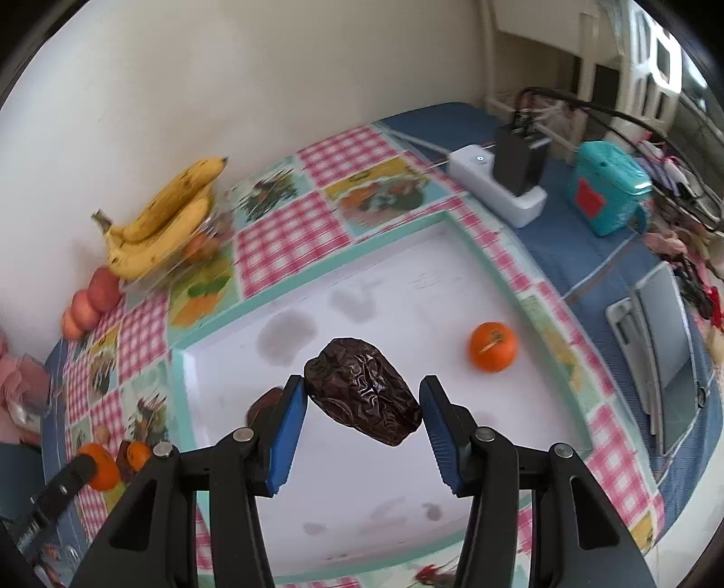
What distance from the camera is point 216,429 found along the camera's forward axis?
214 millimetres

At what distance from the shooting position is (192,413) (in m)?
0.213

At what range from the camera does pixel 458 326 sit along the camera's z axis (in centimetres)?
20.9

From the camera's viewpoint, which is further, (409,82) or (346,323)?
(409,82)

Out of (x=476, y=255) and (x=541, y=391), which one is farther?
(x=476, y=255)

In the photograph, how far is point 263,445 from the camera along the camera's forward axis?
0.074 m

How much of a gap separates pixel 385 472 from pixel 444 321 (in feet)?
0.406

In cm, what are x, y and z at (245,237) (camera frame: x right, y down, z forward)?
(-14.4, -9.3, 32.0)

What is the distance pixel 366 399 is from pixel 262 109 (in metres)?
0.421

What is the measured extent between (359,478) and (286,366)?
0.360ft

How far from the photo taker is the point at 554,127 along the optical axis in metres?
0.294

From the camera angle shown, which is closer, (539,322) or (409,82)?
(539,322)

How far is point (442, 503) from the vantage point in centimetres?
15.7

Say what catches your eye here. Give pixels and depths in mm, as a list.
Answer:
- tray [407,475]: 171 mm
- wrinkled date [362,398]: 104 mm

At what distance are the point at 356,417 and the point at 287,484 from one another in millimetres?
134

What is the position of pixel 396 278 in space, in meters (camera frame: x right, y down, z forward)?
(0.031, -0.028, 0.238)

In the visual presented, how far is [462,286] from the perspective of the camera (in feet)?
0.729

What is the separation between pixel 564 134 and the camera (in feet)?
0.933
